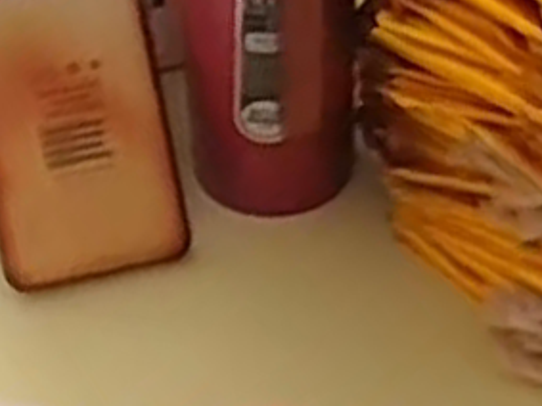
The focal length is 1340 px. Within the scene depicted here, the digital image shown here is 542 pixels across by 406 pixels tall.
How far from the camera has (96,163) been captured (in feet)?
1.735

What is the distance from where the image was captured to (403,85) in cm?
48.2

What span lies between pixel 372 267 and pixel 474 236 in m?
0.052

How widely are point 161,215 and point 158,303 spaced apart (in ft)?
0.115

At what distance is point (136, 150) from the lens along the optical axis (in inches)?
20.95

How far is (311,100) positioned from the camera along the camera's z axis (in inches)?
19.48

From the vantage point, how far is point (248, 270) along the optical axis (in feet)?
1.779

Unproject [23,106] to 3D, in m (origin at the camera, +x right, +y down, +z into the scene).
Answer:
(-0.097, -0.038, 0.523)

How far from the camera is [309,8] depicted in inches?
18.38

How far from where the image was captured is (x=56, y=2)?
524mm

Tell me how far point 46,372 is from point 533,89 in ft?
0.695

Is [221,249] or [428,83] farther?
[221,249]

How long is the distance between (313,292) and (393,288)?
0.032 m

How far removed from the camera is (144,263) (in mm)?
531

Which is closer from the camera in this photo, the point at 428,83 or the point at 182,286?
the point at 428,83

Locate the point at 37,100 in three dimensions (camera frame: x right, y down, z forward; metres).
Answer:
(-0.092, -0.040, 0.523)

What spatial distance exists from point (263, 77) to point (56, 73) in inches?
3.36

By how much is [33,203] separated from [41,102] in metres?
0.040

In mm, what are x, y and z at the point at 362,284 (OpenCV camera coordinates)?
(37, 32, 538)

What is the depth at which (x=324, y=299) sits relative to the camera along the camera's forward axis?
0.537 meters
